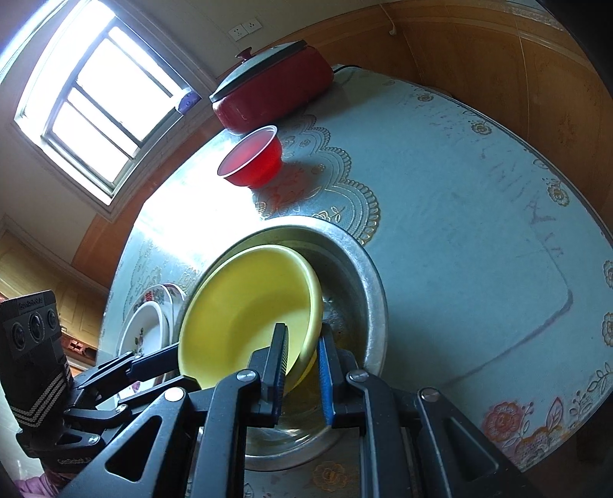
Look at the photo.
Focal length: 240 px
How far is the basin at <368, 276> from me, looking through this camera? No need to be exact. about 119 mm
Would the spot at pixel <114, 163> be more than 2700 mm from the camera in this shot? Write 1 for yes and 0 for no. 0
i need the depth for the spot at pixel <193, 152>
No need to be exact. about 1288 mm
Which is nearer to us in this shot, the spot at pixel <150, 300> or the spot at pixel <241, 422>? the spot at pixel <241, 422>
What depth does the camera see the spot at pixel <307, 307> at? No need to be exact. about 165 mm
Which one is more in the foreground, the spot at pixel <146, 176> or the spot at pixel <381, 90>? the spot at pixel <381, 90>
